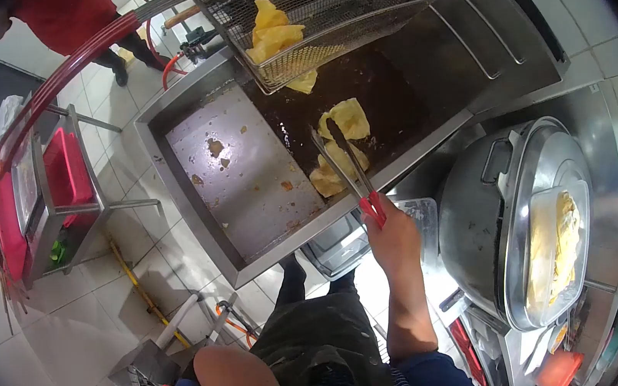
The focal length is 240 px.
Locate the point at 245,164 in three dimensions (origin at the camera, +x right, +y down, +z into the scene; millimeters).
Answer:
(-127, -59, 463)

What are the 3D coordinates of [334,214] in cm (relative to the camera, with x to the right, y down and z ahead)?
(4.2, 3.6, 39.1)

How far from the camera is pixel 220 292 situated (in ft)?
4.260

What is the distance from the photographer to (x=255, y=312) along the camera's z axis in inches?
51.86

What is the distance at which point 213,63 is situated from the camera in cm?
38.0

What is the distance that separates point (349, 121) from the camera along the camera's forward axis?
528mm

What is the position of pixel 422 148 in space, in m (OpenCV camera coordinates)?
(0.214, -0.085, 0.406)

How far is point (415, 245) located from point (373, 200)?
10.8 cm

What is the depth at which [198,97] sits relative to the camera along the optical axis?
43.7 centimetres

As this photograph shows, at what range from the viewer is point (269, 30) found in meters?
0.281

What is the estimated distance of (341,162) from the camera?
512 millimetres

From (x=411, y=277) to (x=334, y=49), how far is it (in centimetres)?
37.9

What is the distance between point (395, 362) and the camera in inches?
11.38

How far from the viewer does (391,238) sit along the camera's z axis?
29.1 cm
